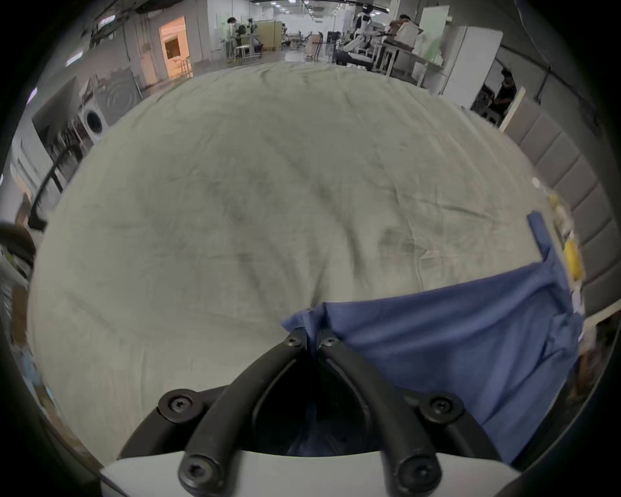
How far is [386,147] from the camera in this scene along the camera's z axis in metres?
0.184

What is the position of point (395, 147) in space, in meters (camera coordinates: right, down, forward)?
(0.102, -0.124, 0.187)

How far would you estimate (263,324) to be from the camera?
100 millimetres

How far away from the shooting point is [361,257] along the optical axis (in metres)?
0.120

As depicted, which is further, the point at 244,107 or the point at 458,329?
the point at 244,107

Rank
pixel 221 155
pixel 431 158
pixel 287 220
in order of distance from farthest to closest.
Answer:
pixel 431 158, pixel 221 155, pixel 287 220

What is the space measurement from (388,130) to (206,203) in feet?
0.794

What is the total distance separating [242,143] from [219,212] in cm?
9.6

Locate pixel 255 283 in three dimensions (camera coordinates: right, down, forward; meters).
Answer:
(-0.034, 0.021, 0.109)

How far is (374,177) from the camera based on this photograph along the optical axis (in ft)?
0.513

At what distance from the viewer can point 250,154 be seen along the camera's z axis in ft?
0.529

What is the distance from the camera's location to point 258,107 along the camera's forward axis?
0.215 meters

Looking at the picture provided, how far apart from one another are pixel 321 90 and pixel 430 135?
216mm

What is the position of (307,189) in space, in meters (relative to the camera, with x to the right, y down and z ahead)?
(-0.003, -0.048, 0.143)

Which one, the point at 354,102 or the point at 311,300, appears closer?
the point at 311,300

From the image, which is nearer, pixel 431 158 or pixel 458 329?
pixel 458 329

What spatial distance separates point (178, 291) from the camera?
0.336 ft

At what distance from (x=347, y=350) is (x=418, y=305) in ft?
0.205

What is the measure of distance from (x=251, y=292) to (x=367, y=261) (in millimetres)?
78

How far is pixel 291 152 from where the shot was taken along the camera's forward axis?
0.165 meters

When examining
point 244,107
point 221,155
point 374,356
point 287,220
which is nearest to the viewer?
point 374,356

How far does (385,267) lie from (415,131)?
25.2 cm

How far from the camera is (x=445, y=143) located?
220 mm
